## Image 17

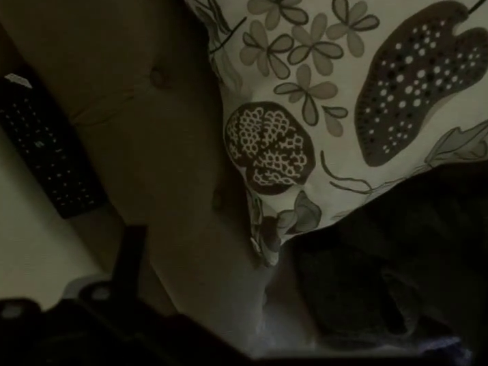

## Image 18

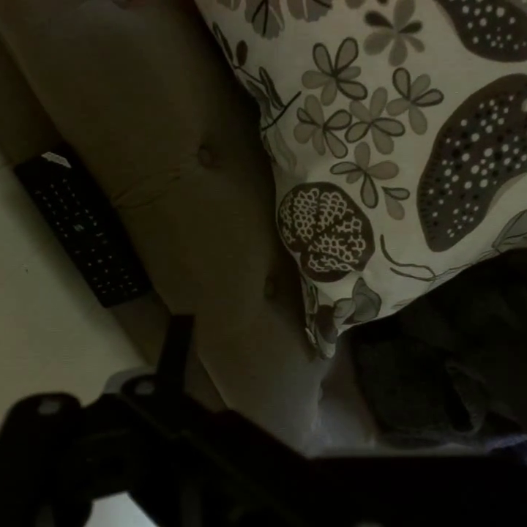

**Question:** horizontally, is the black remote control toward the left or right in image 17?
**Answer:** Left.

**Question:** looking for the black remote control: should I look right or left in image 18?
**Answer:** Left.

